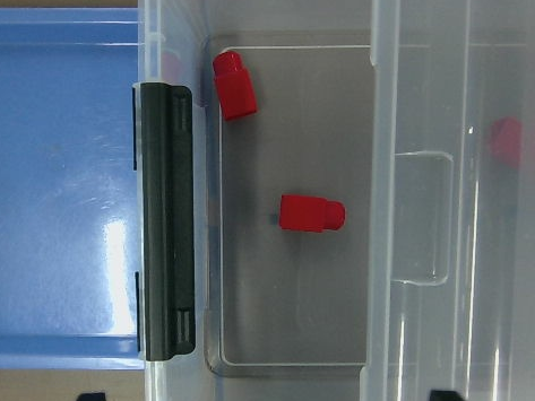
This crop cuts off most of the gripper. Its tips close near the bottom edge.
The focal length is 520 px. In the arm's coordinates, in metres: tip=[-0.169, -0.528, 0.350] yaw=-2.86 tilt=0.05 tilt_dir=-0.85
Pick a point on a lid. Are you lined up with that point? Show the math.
Lid: pixel (22, 179)
Spot straight below the gripper: (250, 246)
Gap right in the picture ~ -0.222 m
Gap up in the picture ~ 0.067 m
Picture right, in the arm's axes = (cos(yaw), sin(yaw)) = (cos(-2.86), sin(-2.86)) = (-0.961, -0.278)
Picture up, in the arm's axes = (-sin(yaw), cos(yaw)) = (0.278, -0.961)
Move = gap right * picture right + gap up * picture up = -0.222 * (-0.961, -0.278) + 0.067 * (0.278, -0.961) = (0.232, -0.003) m
Target = tip + move = (-0.169, -0.528) + (0.232, -0.003) = (0.063, -0.531) m
Distance to move = sqrt(0.232**2 + (-0.003)**2) = 0.232 m
Lined up (within 0.02 m)? 0.232 >= 0.02, so no
